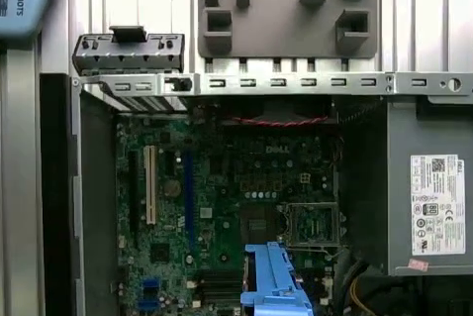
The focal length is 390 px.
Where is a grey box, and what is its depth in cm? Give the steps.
Location: (381, 148)
Opposite edges: (415, 102), (415, 274)
Apparent size = 274 - 102 = 172 px
True size ≈ 13.3 cm
Depth = focal length · true size / apparent size = 390 · 13.3 / 172 = 30.2 cm
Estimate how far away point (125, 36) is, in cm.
31.9
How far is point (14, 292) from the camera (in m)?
0.45
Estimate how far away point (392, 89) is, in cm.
28.5
